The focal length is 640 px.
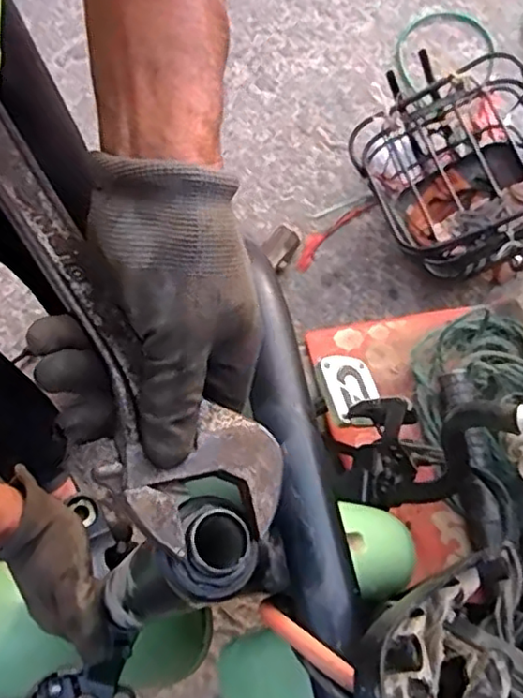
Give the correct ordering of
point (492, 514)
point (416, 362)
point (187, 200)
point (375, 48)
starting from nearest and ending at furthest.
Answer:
point (187, 200) < point (492, 514) < point (416, 362) < point (375, 48)

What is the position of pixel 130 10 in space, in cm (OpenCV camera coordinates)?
(-5.5, -14.0, 26.7)

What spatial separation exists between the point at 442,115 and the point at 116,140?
3.708 feet

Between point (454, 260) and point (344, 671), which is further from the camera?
point (454, 260)

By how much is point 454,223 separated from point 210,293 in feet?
3.489

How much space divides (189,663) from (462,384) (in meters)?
0.455

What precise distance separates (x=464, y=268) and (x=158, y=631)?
0.780 meters

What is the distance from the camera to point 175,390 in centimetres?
27.2

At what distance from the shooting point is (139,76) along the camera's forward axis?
0.878ft

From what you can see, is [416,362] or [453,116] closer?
[416,362]

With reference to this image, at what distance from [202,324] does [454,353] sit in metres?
0.613

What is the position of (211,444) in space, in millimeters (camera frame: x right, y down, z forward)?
(-24, 45, 298)

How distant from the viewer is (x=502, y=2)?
1543 mm

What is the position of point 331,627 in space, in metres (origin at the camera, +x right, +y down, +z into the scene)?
(0.036, 0.145, 0.335)

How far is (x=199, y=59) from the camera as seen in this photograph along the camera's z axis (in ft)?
0.880

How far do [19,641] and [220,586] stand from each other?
0.372 m

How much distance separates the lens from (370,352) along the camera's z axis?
84.0 centimetres

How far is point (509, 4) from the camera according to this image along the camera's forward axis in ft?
5.033

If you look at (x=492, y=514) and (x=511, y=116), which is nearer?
(x=492, y=514)

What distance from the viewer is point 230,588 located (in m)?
0.292

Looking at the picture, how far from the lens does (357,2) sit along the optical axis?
1561 mm

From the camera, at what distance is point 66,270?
309mm

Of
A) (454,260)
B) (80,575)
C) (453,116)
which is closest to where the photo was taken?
(80,575)
